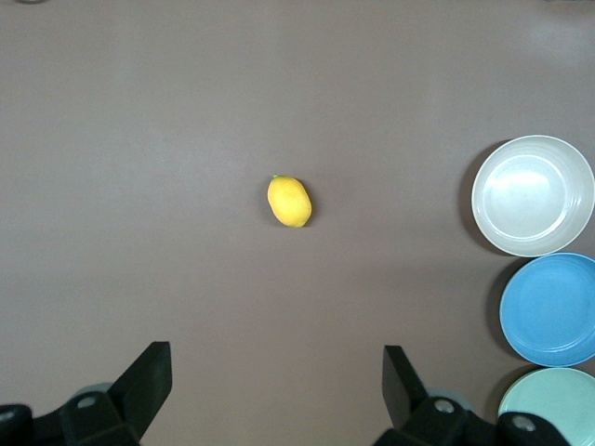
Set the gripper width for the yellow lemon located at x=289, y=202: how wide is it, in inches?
Somewhere near 2.7 in.

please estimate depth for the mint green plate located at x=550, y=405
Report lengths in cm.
I'd estimate 62.5 cm.

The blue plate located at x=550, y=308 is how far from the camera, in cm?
61.6 cm or so.

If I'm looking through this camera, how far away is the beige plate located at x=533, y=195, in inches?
It's roughly 23.5 in from the lens.

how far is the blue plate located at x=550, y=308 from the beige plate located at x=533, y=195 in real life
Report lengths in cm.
Around 20.0 cm, point to point.

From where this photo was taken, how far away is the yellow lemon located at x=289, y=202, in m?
Around 0.556 m.

